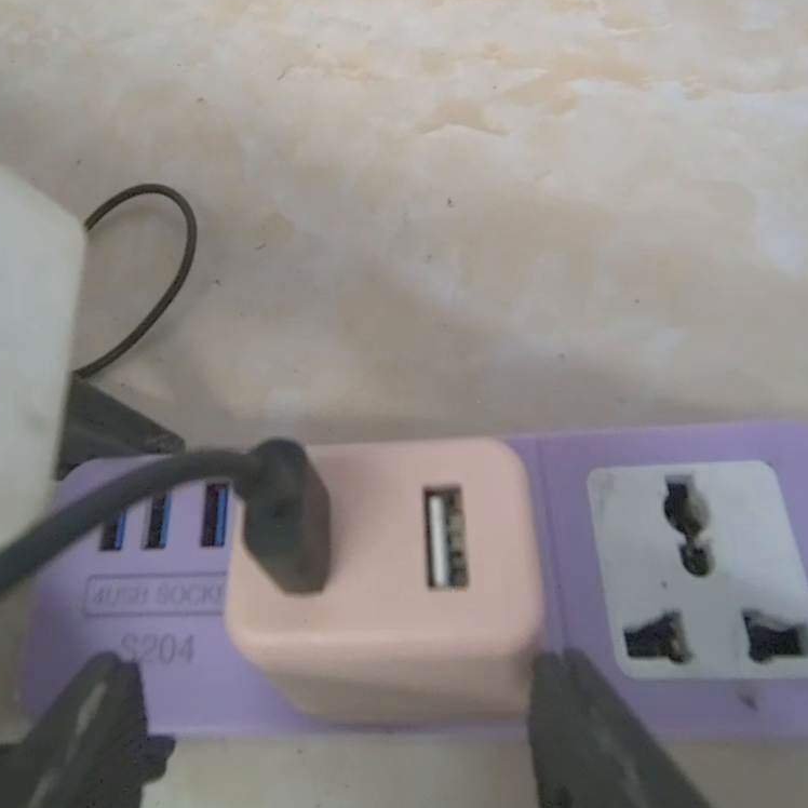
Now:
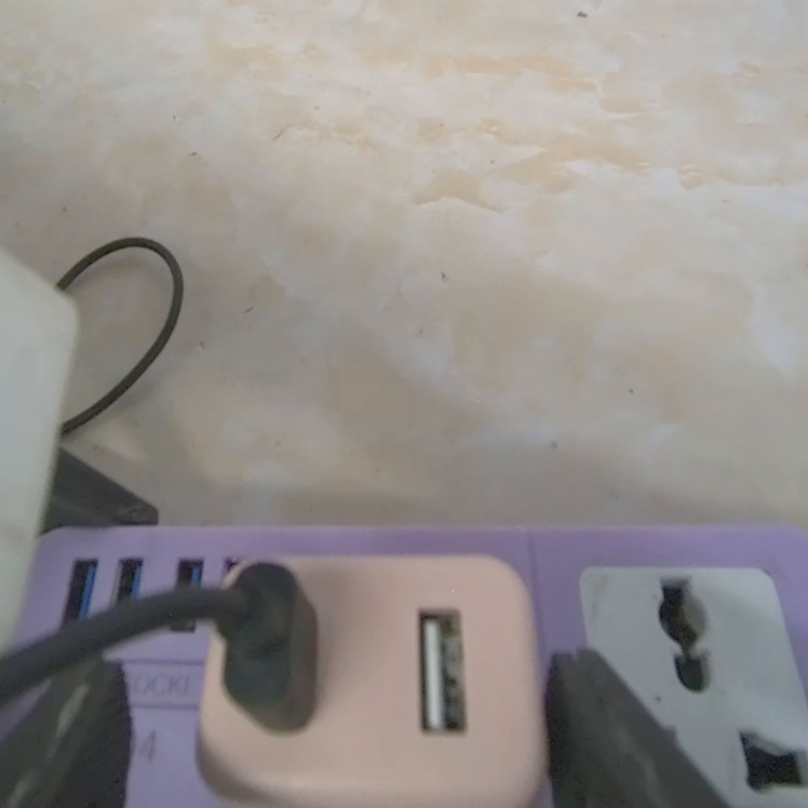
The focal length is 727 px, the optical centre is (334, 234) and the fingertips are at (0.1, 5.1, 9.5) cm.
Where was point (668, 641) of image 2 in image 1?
[673, 532]
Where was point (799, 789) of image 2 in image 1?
[800, 658]
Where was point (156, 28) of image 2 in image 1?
out of view
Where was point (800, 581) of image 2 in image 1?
[803, 471]
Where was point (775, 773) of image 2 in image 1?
[776, 647]
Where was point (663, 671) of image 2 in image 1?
[668, 560]
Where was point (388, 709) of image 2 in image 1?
[397, 570]
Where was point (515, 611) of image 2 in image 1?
[516, 486]
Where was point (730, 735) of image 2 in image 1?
[733, 613]
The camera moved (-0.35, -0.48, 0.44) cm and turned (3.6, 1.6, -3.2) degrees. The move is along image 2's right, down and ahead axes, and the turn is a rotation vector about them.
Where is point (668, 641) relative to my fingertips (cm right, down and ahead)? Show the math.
Same point in image 1: (673, 532)
Lens distortion: small, but non-square pixels can throw off triangulation
Estimated depth ≈ 10.9 cm
Right of the camera ≈ 5.0 cm
Down from the camera ≈ 5.7 cm
From the fingertips = (right, down, depth) − fingertips = (5.0, 5.7, 10.9) − (0.1, 5.1, 9.5) = (4.9, 0.6, 1.4) cm
If I closed now, would that point be between the fingertips? maybe
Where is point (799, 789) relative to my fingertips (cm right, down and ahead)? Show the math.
Same point in image 1: (800, 658)
Lens distortion: small, but non-square pixels can throw off triangulation
Estimated depth ≈ 9.9 cm
Right of the camera ≈ 6.4 cm
Down from the camera ≈ 7.1 cm
From the fingertips = (right, down, depth) − fingertips = (6.4, 7.1, 9.9) − (0.1, 5.1, 9.5) = (6.3, 2.0, 0.4) cm
If I closed now, would that point be between the fingertips? no
